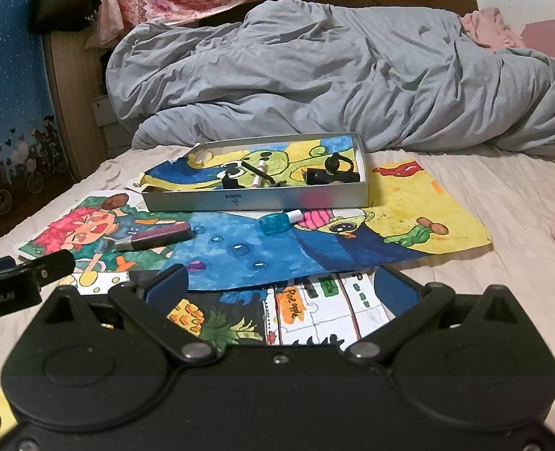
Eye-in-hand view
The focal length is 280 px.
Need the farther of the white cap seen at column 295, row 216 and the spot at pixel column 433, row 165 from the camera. the spot at pixel column 433, row 165
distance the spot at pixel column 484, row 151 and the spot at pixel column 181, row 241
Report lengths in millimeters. about 580 mm
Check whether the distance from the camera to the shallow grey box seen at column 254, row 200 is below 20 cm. no
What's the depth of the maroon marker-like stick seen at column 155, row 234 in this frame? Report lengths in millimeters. about 351 mm
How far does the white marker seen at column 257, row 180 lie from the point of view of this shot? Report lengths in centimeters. about 46.3 cm
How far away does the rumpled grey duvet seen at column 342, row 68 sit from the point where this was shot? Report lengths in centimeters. about 53.7 cm
